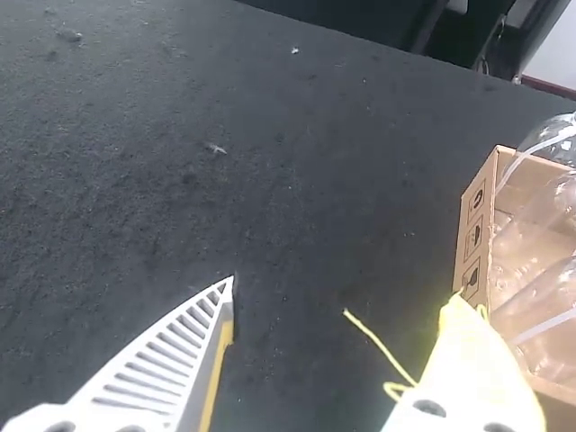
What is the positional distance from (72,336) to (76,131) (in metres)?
0.151

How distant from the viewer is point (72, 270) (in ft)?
0.774

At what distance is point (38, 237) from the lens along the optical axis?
0.246 metres

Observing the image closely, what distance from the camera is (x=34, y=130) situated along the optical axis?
293 mm

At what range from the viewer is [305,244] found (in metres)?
0.259

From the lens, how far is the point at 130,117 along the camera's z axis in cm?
30.8

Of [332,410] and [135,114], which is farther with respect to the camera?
[135,114]

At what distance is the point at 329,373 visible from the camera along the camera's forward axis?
0.216m

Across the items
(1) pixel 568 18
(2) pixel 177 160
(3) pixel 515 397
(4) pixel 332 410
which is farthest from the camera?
(1) pixel 568 18

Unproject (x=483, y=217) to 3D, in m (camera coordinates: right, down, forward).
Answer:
(0.118, 0.003, 0.236)

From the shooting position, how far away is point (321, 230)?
26.6 centimetres

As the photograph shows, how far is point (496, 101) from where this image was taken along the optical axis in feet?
1.186

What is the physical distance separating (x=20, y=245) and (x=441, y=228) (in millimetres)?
264

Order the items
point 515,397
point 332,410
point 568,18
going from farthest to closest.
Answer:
point 568,18, point 332,410, point 515,397

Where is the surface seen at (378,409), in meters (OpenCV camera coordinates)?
(0.051, 0.100, 0.208)

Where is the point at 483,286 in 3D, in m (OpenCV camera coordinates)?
(0.102, 0.037, 0.204)

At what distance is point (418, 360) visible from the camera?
0.734 ft

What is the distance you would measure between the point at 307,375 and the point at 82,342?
0.118 metres

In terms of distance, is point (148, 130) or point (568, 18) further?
point (568, 18)

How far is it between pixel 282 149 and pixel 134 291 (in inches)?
5.62

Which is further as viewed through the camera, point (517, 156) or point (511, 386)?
point (517, 156)

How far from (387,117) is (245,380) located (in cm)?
23.2

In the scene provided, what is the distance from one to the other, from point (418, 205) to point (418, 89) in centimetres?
13.1
